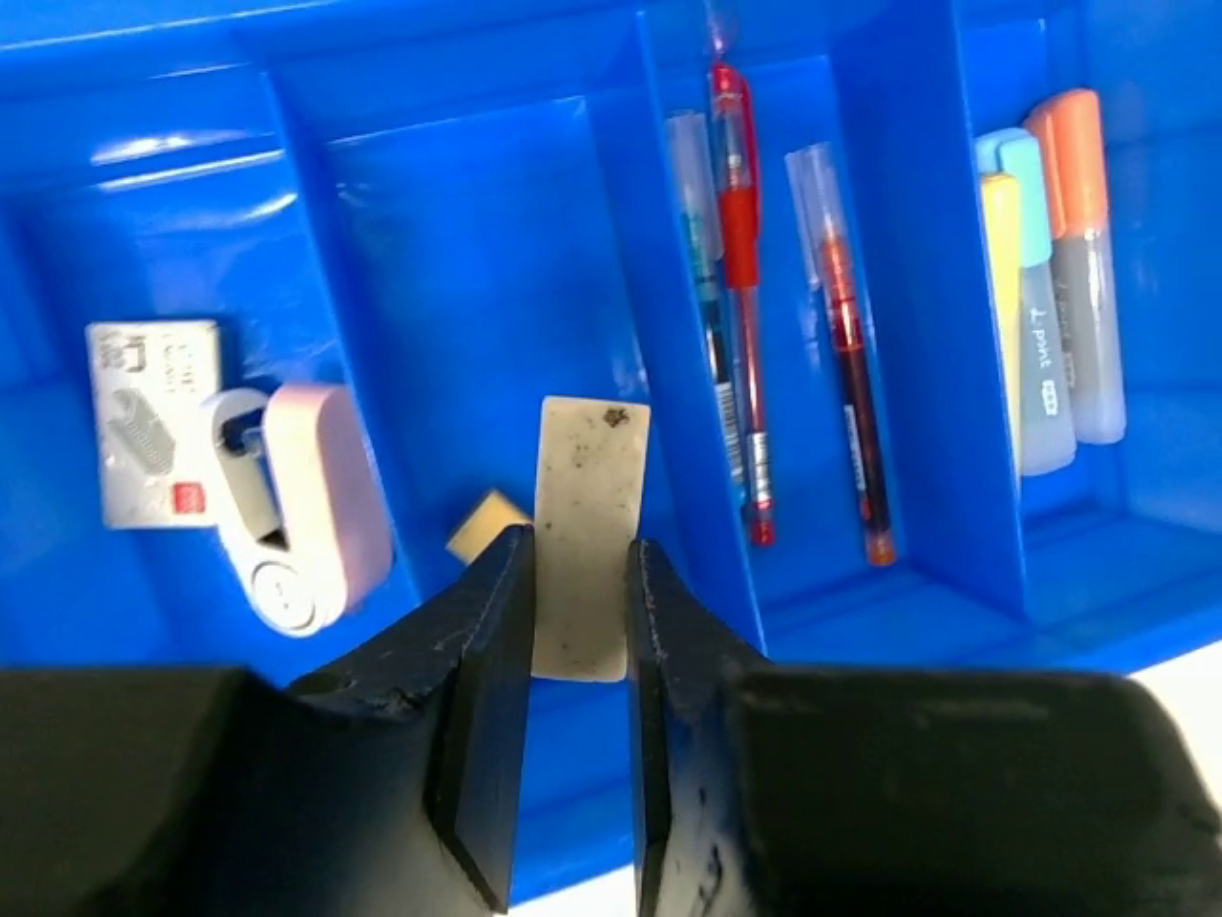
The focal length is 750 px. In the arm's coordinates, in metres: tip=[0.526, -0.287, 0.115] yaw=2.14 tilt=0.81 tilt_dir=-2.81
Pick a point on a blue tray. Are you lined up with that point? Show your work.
Blue tray: at (413, 199)
Going straight down, the gripper lands at: (523, 490)
Offset right in the picture ≈ -0.033 m
Offset up in the picture ≈ 0.086 m
Picture right, in the arm's axes = (cos(yaw), sin(yaw)) = (cos(2.14), sin(2.14)) = (-0.539, 0.842)
Picture up, in the arm's axes = (-sin(yaw), cos(yaw)) = (-0.842, -0.539)
Move = offset right × picture right + offset up × picture up = -0.033 × (-0.539, 0.842) + 0.086 × (-0.842, -0.539) = (-0.055, -0.074) m
Goal = tip + move = (0.526, -0.287) + (-0.055, -0.074) = (0.471, -0.361) m
Distance to move = √((-0.055)² + (-0.074)²) = 0.092 m
Lined up (within 0.02 m)? 0.092 ≥ 0.02, so no
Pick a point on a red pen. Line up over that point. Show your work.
Red pen: at (732, 96)
Going straight down, the gripper lands at: (523, 490)
Offset right in the picture ≈ 0.060 m
Offset up in the picture ≈ 0.120 m
Picture right, in the arm's axes = (cos(yaw), sin(yaw)) = (cos(2.14), sin(2.14)) = (-0.539, 0.842)
Picture up, in the arm's axes = (-sin(yaw), cos(yaw)) = (-0.842, -0.539)
Move = offset right × picture right + offset up × picture up = 0.060 × (-0.539, 0.842) + 0.120 × (-0.842, -0.539) = (-0.133, -0.014) m
Goal = tip + move = (0.526, -0.287) + (-0.133, -0.014) = (0.393, -0.301) m
Distance to move = √((-0.133)² + (-0.014)²) = 0.134 m
Lined up before the move (within 0.02 m)? 0.134 ≥ 0.02, so no
